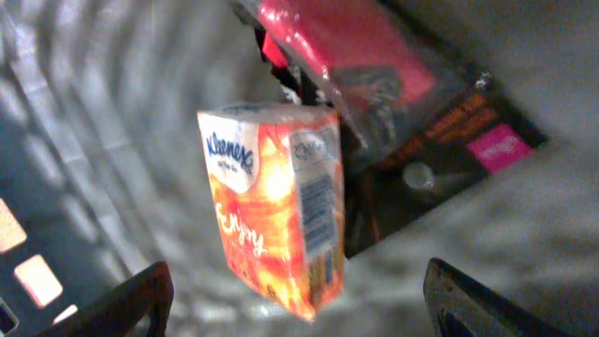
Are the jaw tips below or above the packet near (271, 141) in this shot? below
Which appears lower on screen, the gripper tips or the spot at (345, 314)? the spot at (345, 314)
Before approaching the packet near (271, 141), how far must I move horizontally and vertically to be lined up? left 7 mm; up 42 mm
